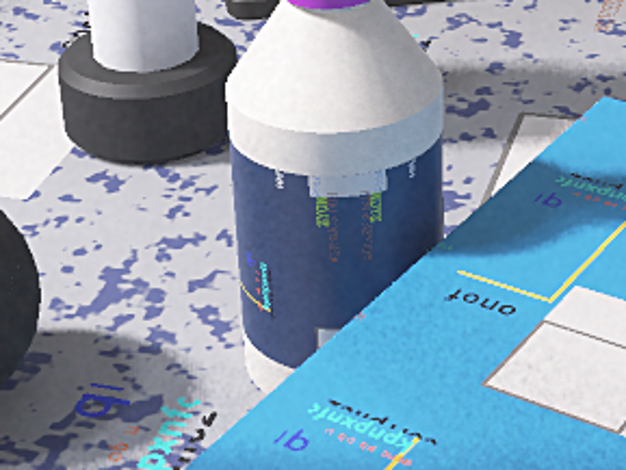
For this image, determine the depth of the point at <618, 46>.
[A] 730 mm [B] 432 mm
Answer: [A]
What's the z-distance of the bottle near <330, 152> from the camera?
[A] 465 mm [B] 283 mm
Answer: [A]
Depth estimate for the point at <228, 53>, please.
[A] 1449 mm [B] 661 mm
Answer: [B]
